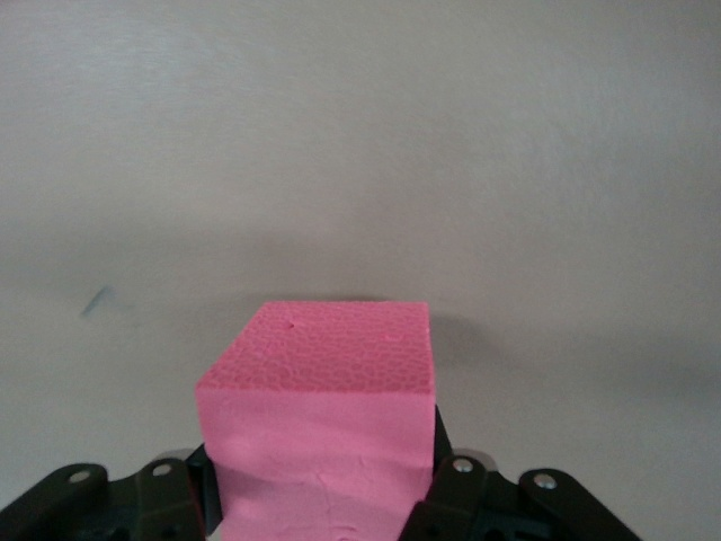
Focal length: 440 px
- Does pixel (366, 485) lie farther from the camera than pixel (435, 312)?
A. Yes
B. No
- B
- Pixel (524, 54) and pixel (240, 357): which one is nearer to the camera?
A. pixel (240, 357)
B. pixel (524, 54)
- A
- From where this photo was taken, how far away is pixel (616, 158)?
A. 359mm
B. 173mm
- B
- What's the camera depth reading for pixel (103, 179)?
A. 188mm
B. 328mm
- A
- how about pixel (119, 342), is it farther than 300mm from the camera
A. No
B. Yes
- A
